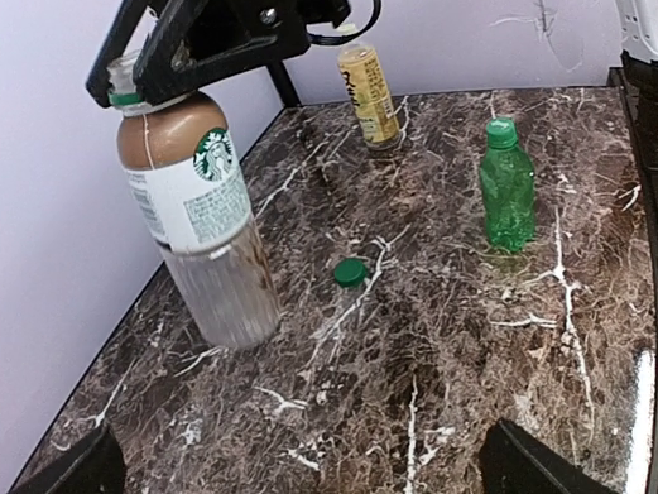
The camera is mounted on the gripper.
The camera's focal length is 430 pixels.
- Compute the left/right, up/down and forward/back components of the move to the label at [193, 201], in the hand frame. Tell me briefly.
- 0.045 metres to the left, 0.023 metres up and 0.103 metres forward from the fingertips.
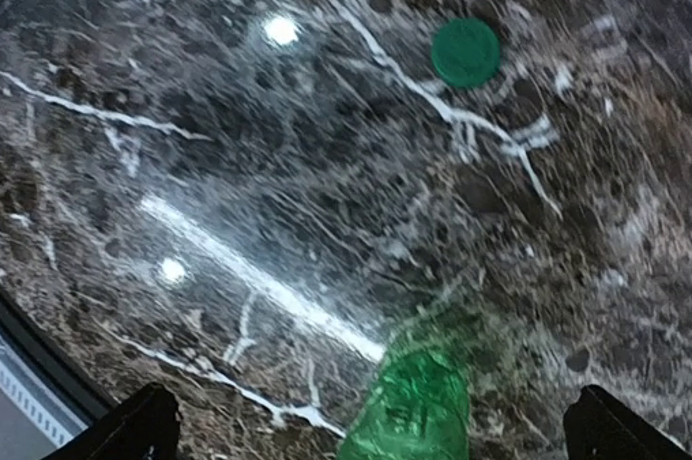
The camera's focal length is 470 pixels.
- Compute the left/right, up/down and forward/back components of the move to the green plastic bottle, in the hand frame. Tell me briefly.
- 0.012 metres to the right, 0.088 metres down and 0.043 metres forward from the fingertips.
